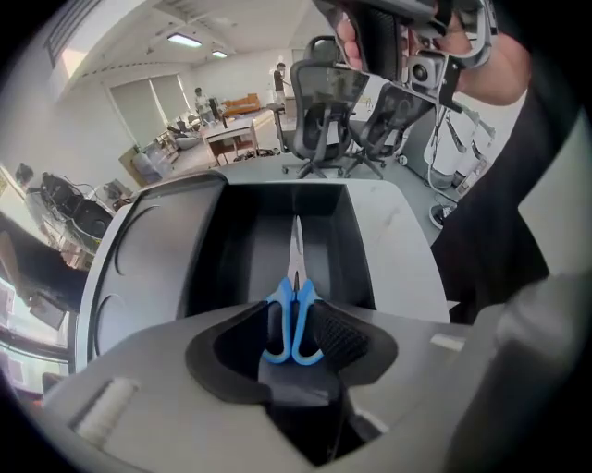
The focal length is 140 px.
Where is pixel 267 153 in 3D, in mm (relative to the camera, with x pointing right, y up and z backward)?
(-428, 1379, -2201)

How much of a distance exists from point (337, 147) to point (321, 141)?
0.492ft

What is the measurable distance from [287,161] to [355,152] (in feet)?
2.922

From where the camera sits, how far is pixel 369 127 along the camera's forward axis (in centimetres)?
88.9

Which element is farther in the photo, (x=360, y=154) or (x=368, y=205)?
(x=360, y=154)

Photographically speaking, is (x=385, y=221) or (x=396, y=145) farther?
(x=396, y=145)

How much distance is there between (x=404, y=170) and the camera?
145.0 cm

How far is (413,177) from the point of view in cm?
137.1

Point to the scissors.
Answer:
(294, 278)

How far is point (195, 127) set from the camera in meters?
3.699

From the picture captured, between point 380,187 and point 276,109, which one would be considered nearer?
point 380,187

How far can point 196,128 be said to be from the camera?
3.730 m

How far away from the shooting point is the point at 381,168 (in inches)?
57.73

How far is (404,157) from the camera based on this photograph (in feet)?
4.700

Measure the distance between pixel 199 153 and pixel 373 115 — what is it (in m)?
3.735

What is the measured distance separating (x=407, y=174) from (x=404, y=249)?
6.517 ft

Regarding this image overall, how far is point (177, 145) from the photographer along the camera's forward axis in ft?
10.144

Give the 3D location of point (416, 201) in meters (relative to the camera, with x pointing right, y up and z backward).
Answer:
(1.321, 0.337, -1.179)
